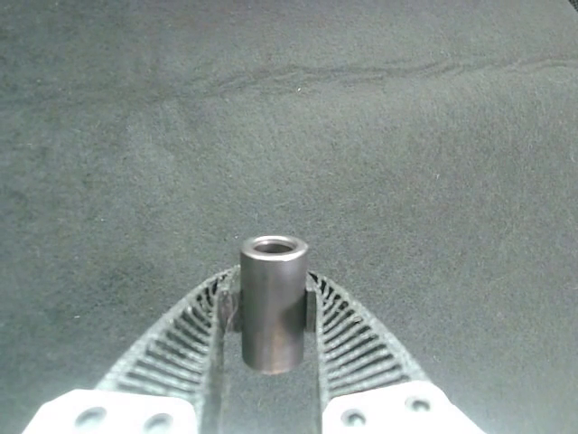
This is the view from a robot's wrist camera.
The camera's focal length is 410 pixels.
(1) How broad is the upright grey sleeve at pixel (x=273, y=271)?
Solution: 2.1 cm
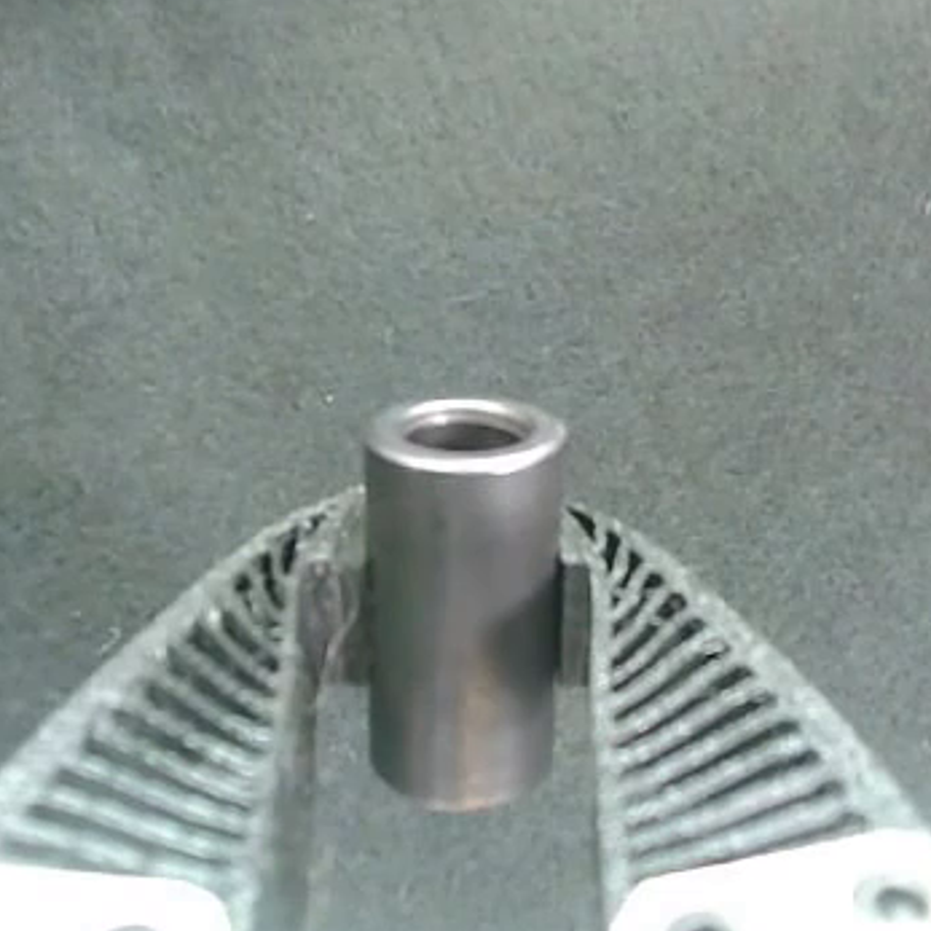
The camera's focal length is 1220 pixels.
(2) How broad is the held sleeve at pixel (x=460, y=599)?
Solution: 1.9 cm
